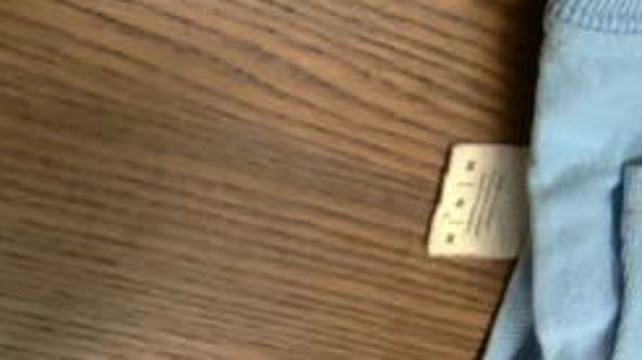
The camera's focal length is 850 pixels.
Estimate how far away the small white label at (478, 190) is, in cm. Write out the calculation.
Physical size ≈ 2.6 cm
Edges: (476, 256), (481, 144)
Size in the image = sqrt((481 - 476)^2 + (256 - 144)^2) = 112 px
Depth = focal length * physical size / size in the image = 850 * 2.6 / 112 = 19.7 cm
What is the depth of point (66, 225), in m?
0.178
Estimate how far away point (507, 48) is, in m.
0.177
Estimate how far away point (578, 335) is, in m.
0.179
